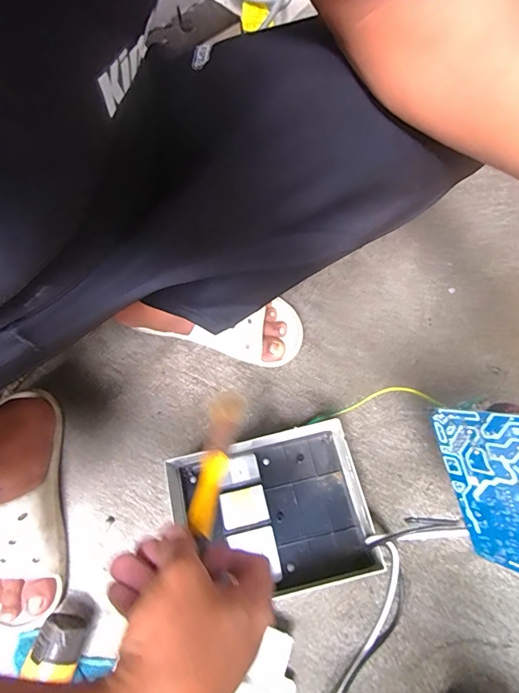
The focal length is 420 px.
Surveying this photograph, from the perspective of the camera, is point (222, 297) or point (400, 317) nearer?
point (222, 297)

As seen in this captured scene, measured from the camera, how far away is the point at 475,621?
0.468 metres

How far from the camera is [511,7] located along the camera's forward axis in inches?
9.20

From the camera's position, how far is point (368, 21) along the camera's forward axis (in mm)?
263

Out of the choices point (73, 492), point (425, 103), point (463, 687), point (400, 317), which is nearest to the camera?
point (425, 103)

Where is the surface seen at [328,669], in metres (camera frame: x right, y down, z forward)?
(0.075, 0.349, 0.458)

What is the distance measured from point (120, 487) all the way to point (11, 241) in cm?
40.4

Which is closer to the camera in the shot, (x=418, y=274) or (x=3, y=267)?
(x=3, y=267)

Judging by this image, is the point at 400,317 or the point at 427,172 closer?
the point at 427,172

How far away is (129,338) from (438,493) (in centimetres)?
46.7

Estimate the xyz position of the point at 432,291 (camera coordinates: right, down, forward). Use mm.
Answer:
(254, -81, 624)

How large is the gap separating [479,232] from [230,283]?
41.4 centimetres

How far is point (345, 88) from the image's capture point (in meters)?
0.321

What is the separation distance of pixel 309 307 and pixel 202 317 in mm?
174

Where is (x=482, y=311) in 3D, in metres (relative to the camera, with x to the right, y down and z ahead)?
(0.320, -0.050, 0.608)

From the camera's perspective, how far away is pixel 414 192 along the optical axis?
344 millimetres

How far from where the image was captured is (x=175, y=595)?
217 millimetres

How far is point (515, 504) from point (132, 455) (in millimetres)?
432

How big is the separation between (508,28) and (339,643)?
0.556 metres

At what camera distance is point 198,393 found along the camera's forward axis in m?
0.587

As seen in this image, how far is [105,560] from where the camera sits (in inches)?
20.03

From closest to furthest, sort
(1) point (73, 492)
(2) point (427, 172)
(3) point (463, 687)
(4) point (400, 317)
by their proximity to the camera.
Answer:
(2) point (427, 172) → (3) point (463, 687) → (1) point (73, 492) → (4) point (400, 317)

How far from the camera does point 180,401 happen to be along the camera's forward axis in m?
0.584
